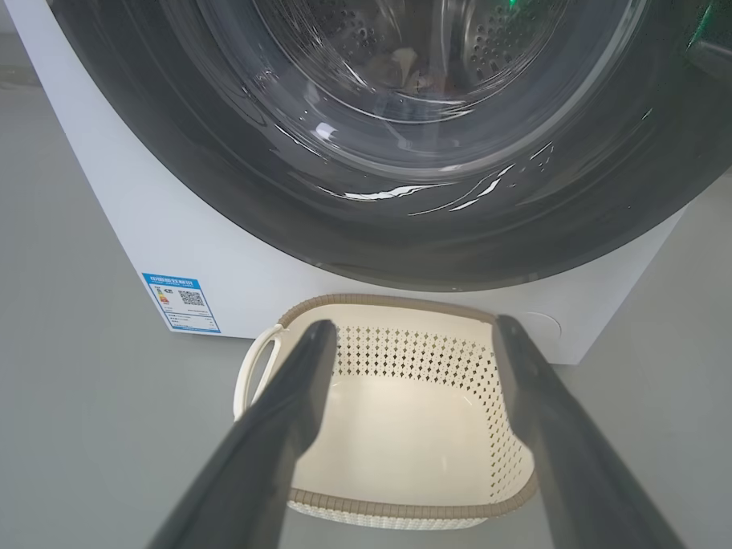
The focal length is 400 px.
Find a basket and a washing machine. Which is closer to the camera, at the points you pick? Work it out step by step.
Basket: pixel (416, 461), depth ≈ 46.1 cm
Washing machine: pixel (448, 140), depth ≈ 34.3 cm
Depths: 34.3 < 46.1
Closer: washing machine
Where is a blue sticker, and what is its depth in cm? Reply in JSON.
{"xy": [177, 290], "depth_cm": 47.0}
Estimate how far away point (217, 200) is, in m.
0.328
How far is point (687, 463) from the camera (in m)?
0.483
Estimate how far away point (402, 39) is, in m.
0.309
